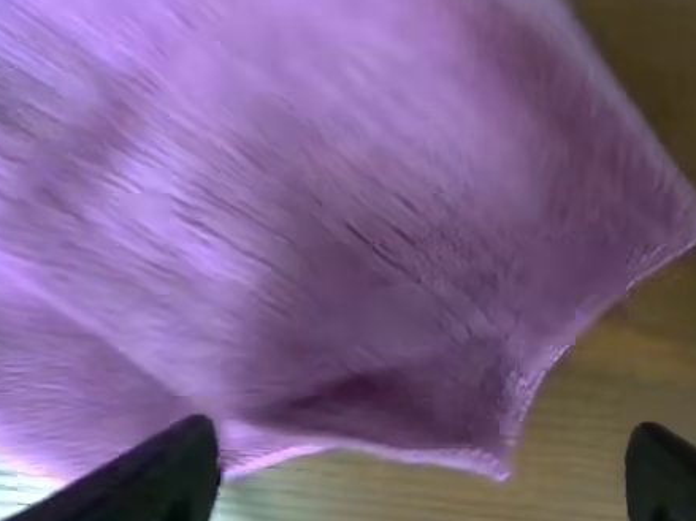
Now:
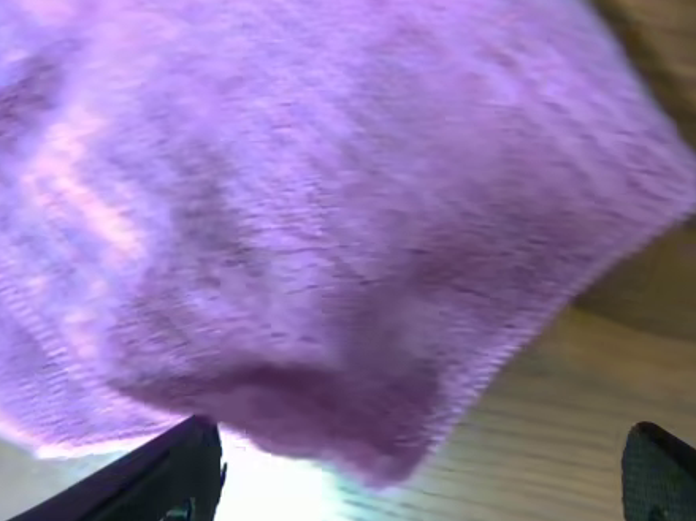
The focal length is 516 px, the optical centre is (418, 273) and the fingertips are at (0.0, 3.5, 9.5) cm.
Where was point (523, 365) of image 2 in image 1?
[559, 366]
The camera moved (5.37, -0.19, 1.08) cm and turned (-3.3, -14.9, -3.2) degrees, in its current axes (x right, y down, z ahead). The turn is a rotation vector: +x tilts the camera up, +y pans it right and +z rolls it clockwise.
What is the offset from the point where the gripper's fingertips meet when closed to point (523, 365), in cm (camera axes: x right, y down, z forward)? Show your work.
Same point in image 1: (559, 366)
Lens distortion: small
Corrected for the turn = (559, 366) rotated by (3.3, 14.9, 3.2) degrees = (710, 357)
Shift in x = 710 - 523 = 187 px
Pixels from centre = 710 - 418 = 292 px
Depth = (focal length · move right - pixels from centre · move ahead) / shift = (516 · 5.37 - 292 · 1.08) / 187 = (2770.92 - 315.36) / 187 = 2455.56 / 187 = 13.1 cm
Right of the camera = (x - centre x) · depth / focal length = (523 - 418) · 13.1 / 516 = 2.7 cm
Down from the camera = (y - centre y) · depth / focal length = (365 - 273) · 13.1 / 516 = 2.3 cm
Offset = (right, down, depth) - fingertips = (2.7, 2.3, 13.1) - (0.0, 3.5, 9.5) = (2.7, -1.2, 3.6) cm
Would the fingertips close on that exact spot? no
